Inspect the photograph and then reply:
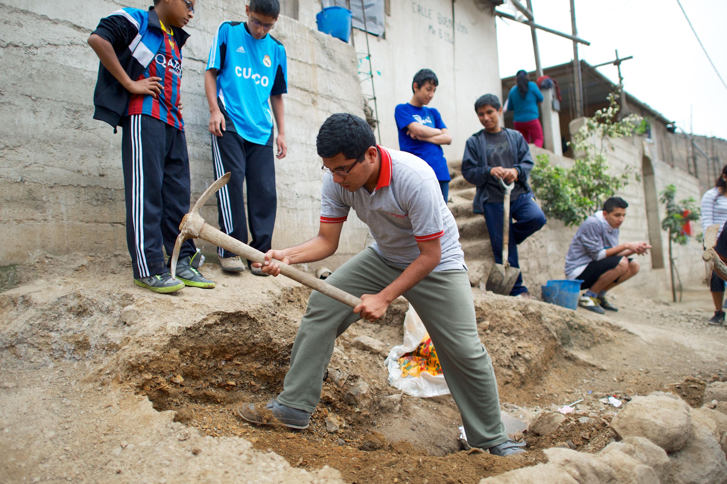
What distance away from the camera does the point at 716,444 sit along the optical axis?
7.59 feet

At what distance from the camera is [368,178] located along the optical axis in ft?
6.77

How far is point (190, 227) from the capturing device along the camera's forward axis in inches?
81.7

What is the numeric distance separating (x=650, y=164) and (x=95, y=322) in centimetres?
1139

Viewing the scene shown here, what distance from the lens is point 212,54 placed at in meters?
3.22

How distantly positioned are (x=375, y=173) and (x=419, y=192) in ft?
0.69

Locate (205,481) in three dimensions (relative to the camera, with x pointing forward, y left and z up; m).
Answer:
(1.62, 0.53, -0.80)

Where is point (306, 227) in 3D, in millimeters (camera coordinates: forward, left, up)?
(4096, 477, 126)

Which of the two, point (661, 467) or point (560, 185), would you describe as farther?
point (560, 185)

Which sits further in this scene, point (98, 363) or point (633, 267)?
point (633, 267)

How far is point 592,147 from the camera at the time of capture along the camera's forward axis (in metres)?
7.74

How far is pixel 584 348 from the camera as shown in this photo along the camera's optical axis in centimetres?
413

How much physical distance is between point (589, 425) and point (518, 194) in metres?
2.65

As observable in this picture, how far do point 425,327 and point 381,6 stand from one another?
17.3ft

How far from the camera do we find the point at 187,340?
2378 mm

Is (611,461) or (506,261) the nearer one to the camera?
(611,461)

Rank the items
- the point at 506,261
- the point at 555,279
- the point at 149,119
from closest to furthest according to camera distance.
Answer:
the point at 149,119 → the point at 506,261 → the point at 555,279

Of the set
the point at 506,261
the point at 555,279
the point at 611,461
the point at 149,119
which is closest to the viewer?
the point at 611,461

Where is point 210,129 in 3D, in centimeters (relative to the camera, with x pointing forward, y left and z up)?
(306, 96, 71)

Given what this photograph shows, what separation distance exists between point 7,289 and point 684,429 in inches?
136

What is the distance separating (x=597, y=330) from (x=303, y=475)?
3.47 meters

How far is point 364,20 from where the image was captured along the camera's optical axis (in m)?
5.98

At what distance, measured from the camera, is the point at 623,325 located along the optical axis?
4.63 meters
